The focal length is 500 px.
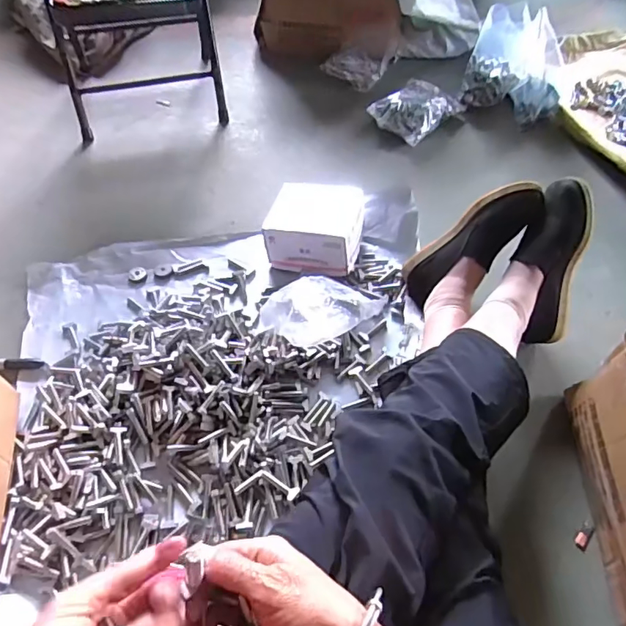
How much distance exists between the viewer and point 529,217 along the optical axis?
0.762 meters

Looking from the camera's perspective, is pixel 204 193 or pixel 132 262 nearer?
pixel 132 262

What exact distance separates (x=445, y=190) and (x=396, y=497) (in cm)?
73.9

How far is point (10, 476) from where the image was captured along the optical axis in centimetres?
66.4

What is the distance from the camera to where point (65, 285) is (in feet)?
2.883

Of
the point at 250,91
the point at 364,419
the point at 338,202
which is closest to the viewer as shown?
the point at 364,419

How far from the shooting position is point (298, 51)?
1322mm

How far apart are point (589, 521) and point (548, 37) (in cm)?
103.5

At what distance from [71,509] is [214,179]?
677 millimetres

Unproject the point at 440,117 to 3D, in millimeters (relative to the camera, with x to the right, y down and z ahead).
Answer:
(283, -434, 1120)

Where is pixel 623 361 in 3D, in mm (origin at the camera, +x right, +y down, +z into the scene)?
(376, 58, 609)

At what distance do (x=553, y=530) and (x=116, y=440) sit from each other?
0.591 m

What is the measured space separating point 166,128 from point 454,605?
1.099 meters

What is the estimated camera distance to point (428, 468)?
0.443 m

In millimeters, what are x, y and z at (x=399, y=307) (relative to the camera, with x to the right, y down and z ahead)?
(145, -9, 838)

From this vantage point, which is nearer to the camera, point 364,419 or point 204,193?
point 364,419

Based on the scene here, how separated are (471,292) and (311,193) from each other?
1.043 ft

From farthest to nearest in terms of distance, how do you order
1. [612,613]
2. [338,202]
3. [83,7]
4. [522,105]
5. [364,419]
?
[522,105] > [83,7] > [338,202] > [612,613] > [364,419]

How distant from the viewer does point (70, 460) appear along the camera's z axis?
2.217 ft

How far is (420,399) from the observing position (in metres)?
0.513

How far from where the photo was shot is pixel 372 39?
127.2 cm

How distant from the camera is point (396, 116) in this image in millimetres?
1104

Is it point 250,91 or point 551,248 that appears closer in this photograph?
point 551,248
